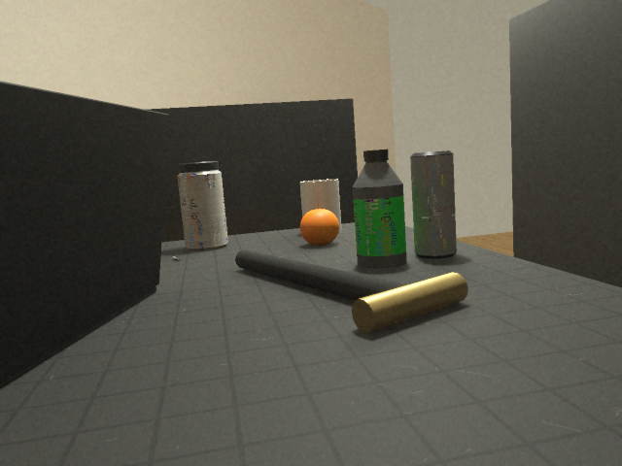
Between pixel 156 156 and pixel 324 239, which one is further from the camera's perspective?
pixel 324 239

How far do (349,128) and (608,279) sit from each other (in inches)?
25.42

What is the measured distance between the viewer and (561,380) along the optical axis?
290 mm

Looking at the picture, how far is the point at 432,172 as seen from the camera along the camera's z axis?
2.038 ft

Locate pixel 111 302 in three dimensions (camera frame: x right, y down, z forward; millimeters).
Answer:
(-186, 65, 473)

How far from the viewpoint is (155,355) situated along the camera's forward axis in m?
0.377

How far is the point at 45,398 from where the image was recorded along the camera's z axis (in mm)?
318

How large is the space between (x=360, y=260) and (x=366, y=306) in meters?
0.243

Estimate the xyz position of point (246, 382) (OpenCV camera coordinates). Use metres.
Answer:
(-0.041, 0.094, 0.318)

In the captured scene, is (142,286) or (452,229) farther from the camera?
(452,229)

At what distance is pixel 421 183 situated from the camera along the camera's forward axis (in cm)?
63.0

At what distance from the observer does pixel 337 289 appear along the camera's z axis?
486 mm

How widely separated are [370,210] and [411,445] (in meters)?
0.387

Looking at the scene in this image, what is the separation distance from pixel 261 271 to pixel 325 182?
325 mm

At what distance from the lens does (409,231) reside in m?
0.879

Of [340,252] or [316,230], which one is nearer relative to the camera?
[340,252]

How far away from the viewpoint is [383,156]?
608 millimetres
